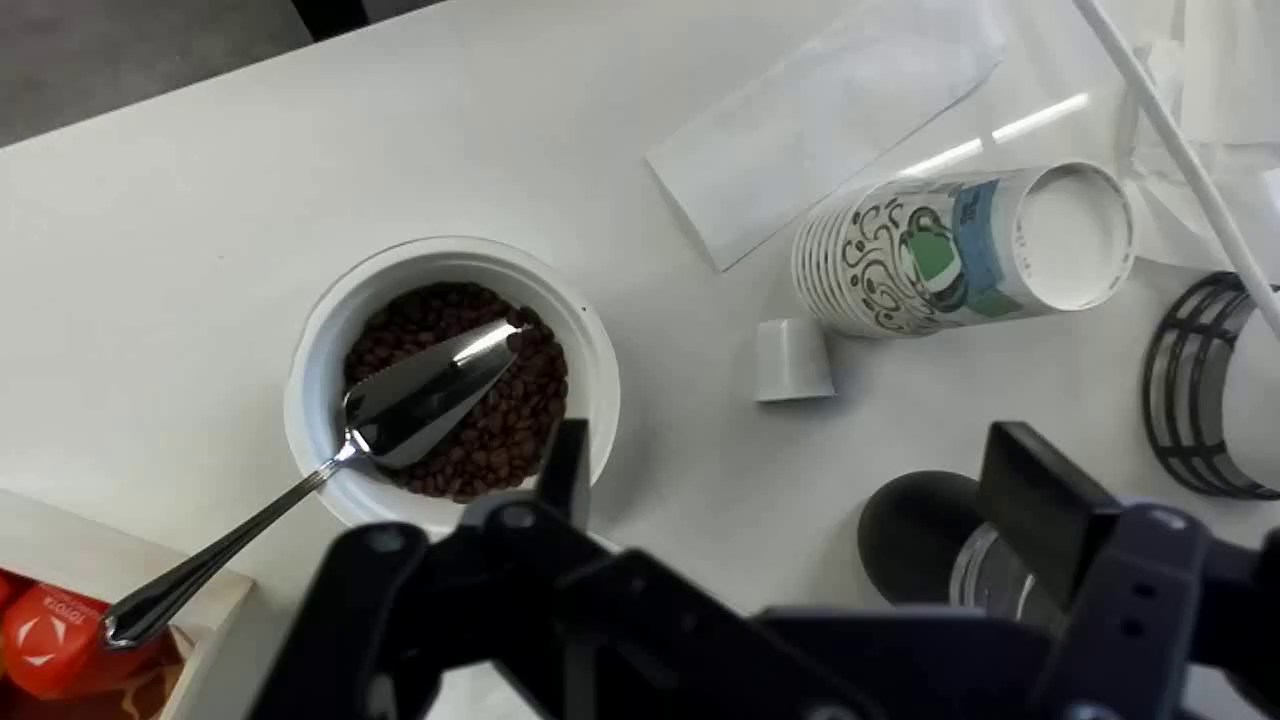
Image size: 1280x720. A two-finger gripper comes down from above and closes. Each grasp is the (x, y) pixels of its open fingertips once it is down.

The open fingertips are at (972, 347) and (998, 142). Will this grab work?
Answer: Yes

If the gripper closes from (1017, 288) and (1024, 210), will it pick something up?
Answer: No

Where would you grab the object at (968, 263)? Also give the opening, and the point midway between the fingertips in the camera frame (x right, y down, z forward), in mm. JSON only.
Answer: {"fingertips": [[992, 152], [1008, 344]], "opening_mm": 83, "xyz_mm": [154, -49, 319]}

